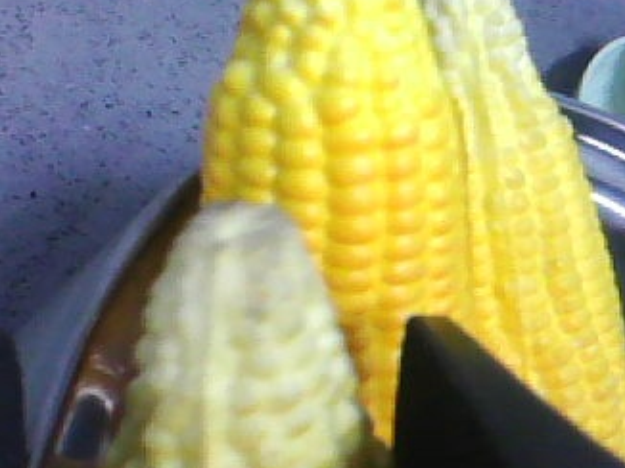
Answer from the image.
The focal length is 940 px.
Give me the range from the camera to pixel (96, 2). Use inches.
14.2

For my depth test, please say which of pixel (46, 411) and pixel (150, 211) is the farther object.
pixel (150, 211)

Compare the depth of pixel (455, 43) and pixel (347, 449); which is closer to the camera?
pixel (347, 449)

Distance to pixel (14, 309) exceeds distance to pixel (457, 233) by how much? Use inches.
5.5

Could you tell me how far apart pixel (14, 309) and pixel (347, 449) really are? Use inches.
8.2

